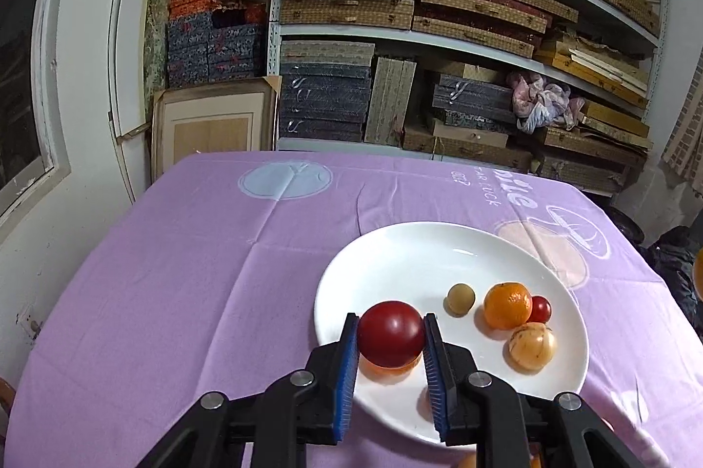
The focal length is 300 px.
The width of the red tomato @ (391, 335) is 1.0 in.
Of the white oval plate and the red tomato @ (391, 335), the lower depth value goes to the red tomato.
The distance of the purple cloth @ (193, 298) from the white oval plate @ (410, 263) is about 9.4 in.
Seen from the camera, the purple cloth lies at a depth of 10.2 in.
